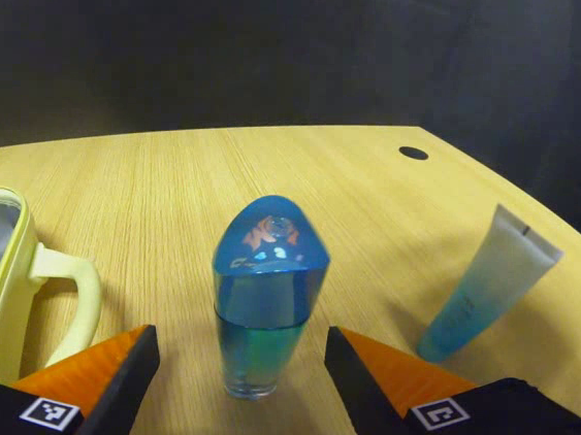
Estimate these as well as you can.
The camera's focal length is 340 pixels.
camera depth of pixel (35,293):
7.4 inches.
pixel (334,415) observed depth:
6.9 inches.
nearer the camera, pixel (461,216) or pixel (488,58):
Pixel (461,216).
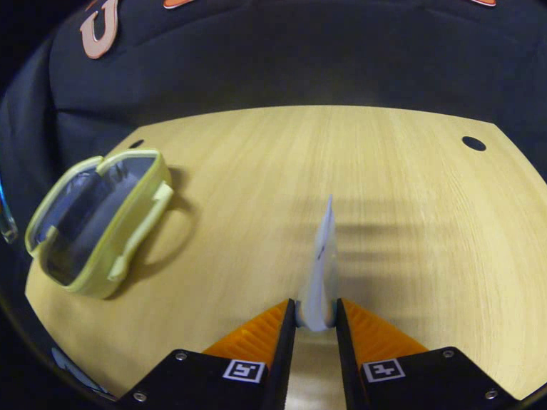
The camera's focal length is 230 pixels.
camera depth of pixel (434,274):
7.2 inches.
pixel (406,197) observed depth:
10.3 inches.
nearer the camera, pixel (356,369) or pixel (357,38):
Pixel (356,369).
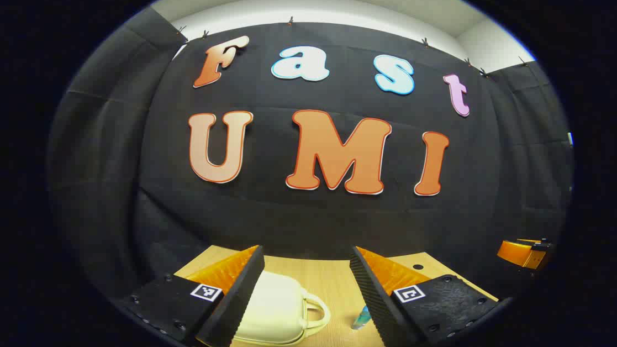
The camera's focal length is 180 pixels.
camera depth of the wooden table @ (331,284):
24.4 inches.
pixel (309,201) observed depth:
28.1 inches.
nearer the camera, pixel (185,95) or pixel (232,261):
Pixel (232,261).
